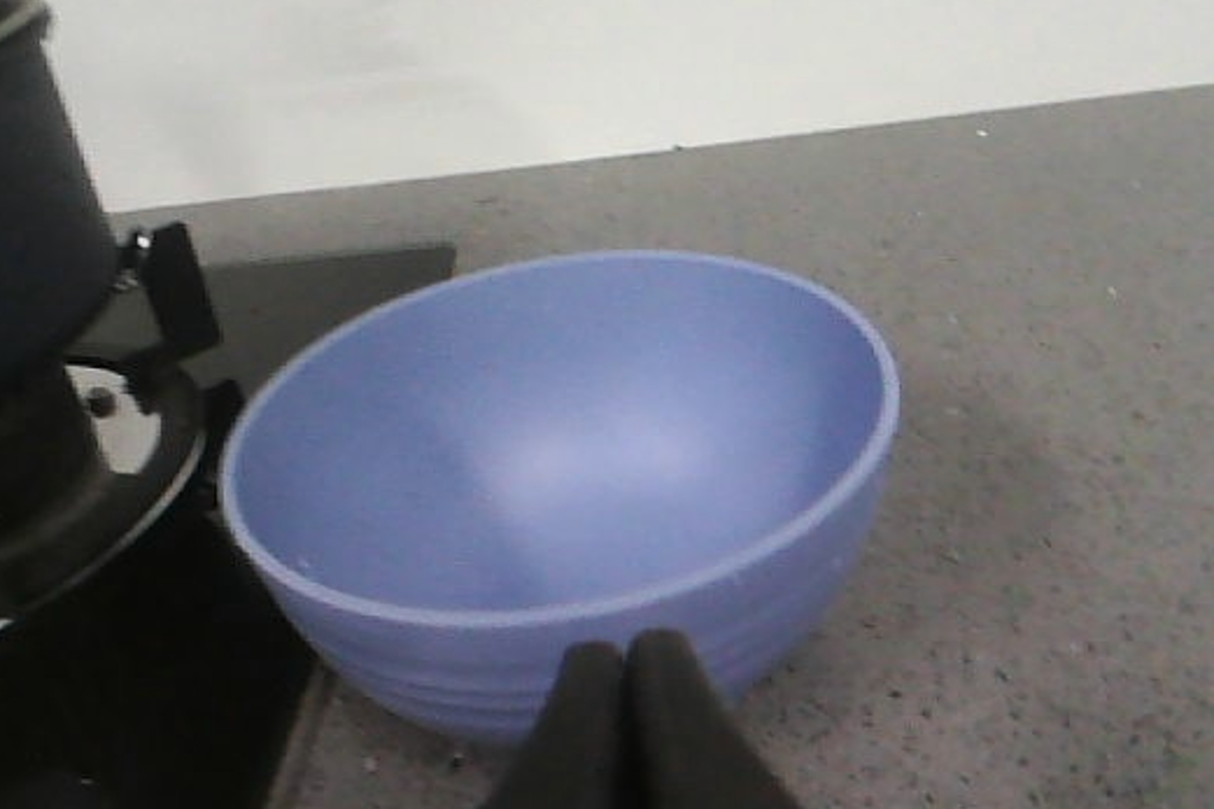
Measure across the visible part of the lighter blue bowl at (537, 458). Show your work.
Physical size ≈ 13.0 cm
Edges: (248, 556), (894, 426)
Size in the image = √((894 - 248)² + (556 - 426)²) = 659 px
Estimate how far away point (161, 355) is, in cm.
42.0
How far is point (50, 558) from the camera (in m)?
0.335
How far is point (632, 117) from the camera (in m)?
0.597
